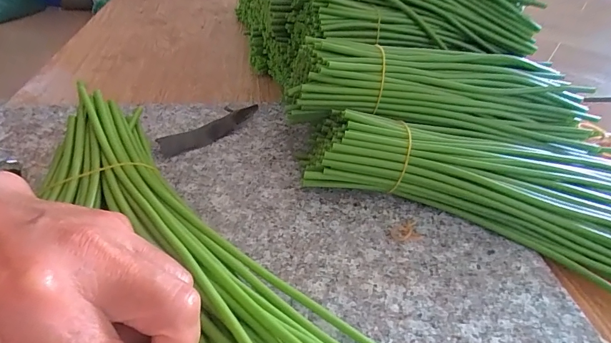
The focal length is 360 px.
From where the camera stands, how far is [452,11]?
0.375m

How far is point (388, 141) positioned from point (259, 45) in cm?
25.6

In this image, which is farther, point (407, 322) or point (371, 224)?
point (371, 224)

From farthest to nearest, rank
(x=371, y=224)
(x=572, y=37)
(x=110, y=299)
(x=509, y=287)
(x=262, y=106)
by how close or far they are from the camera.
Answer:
(x=572, y=37), (x=262, y=106), (x=371, y=224), (x=509, y=287), (x=110, y=299)

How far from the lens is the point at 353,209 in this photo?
0.913 ft

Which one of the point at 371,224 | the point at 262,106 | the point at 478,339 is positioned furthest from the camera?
the point at 262,106

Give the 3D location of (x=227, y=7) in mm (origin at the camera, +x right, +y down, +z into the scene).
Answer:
(-151, -317, 700)

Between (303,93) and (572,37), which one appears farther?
(572,37)

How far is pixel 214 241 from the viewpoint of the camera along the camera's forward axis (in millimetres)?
217

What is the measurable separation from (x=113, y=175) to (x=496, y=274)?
0.258m

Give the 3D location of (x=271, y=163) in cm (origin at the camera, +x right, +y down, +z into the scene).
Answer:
(-3.0, -0.7, 31.9)

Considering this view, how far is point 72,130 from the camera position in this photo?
0.250 meters

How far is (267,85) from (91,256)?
339mm

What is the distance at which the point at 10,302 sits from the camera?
0.391ft

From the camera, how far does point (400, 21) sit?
35.5 centimetres

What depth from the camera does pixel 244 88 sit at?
44.5cm

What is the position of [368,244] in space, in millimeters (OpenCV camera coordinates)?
(44, 51, 252)

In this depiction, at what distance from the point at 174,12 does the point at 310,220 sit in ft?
1.857

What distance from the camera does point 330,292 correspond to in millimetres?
222

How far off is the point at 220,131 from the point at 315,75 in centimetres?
11.6

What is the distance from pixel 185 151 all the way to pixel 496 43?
337 mm

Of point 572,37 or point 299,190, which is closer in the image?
point 299,190

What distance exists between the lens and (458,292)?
22.6 centimetres
